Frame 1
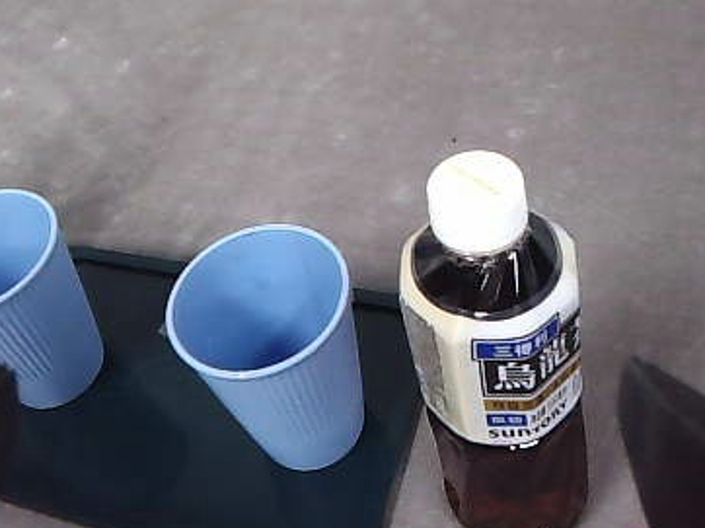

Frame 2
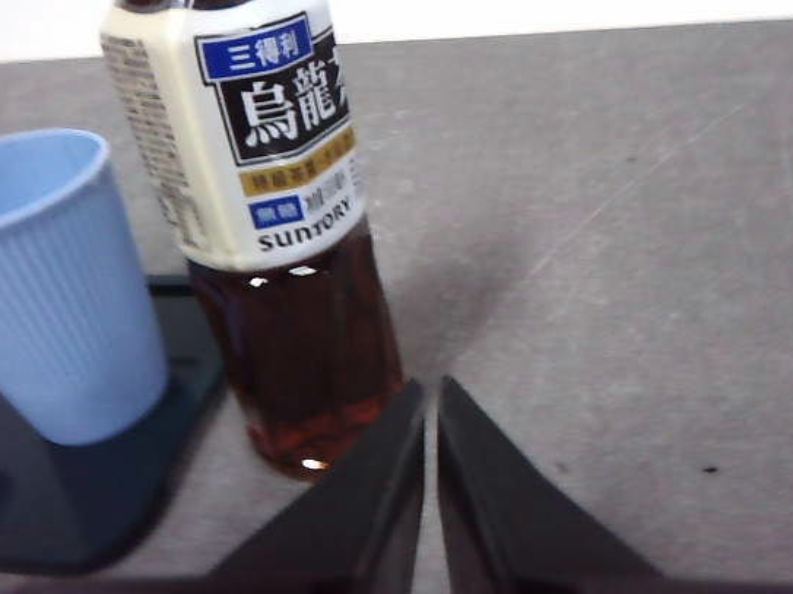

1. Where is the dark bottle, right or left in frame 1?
right
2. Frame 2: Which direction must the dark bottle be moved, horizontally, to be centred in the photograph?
right
